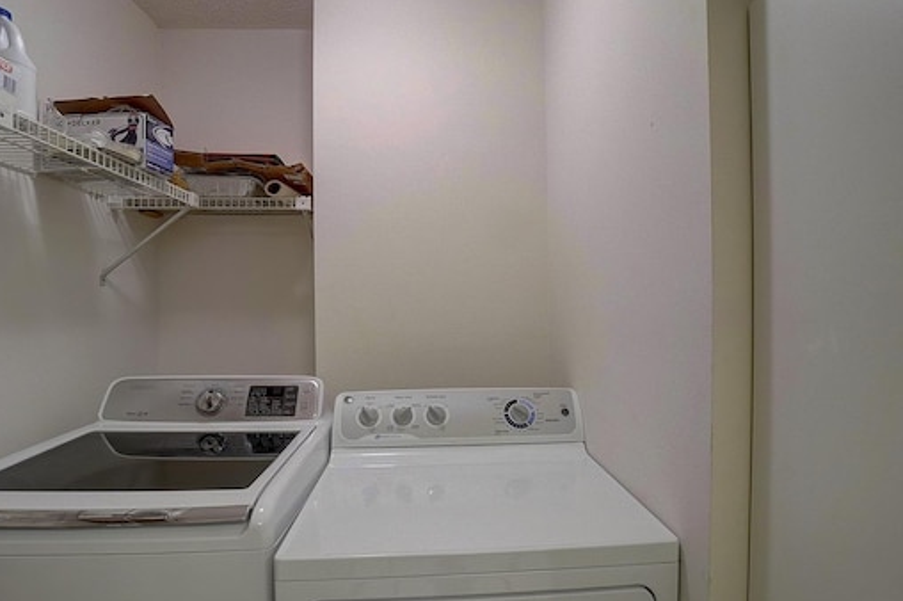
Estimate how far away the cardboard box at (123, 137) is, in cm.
125.2
